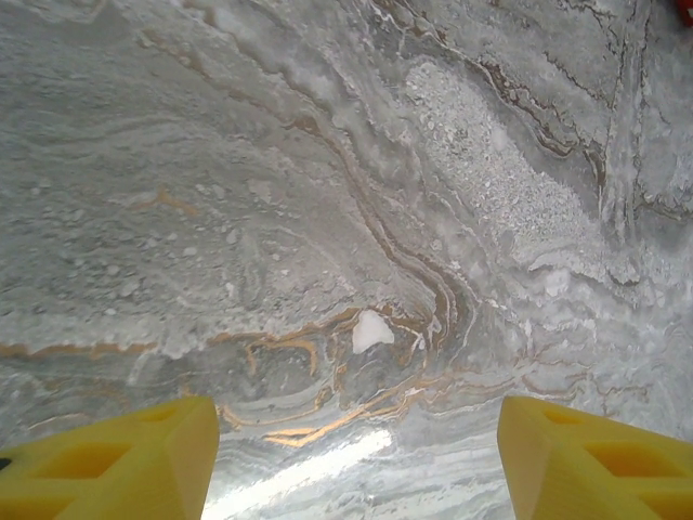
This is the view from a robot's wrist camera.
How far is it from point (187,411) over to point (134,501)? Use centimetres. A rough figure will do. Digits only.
2

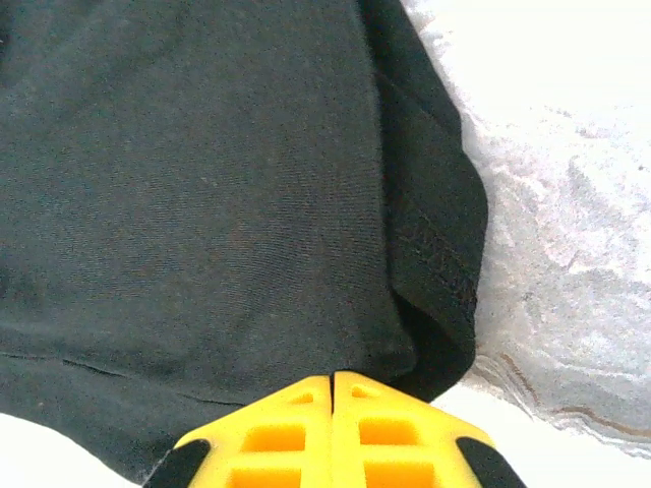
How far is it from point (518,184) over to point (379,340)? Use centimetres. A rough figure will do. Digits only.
5

